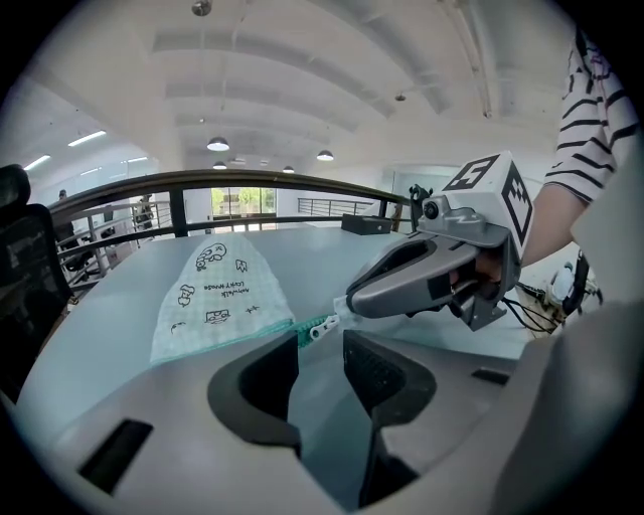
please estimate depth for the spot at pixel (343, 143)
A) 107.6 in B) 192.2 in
B
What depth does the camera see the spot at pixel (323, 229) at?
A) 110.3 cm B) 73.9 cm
B
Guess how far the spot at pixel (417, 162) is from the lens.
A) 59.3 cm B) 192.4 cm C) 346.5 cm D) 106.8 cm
C
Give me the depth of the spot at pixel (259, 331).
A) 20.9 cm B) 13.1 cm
B
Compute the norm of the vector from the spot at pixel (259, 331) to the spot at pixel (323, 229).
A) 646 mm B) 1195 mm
A
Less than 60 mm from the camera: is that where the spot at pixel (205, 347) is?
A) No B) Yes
A
